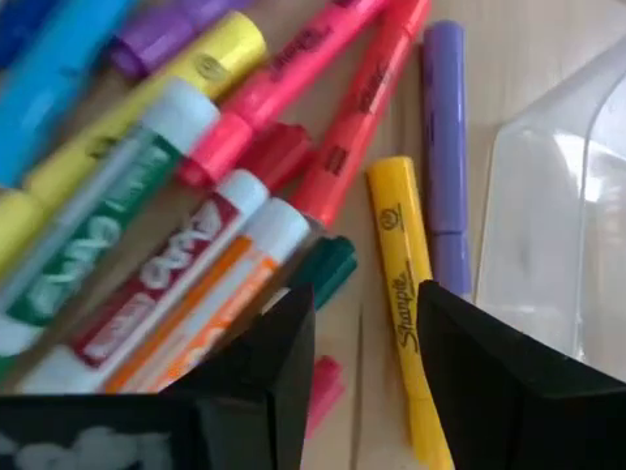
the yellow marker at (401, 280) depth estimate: 16.5 centimetres
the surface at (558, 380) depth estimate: 5.9 centimetres
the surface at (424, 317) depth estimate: 9.8 centimetres
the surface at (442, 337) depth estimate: 8.7 centimetres
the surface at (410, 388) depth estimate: 16.4 centimetres
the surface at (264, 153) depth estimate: 15.5 centimetres
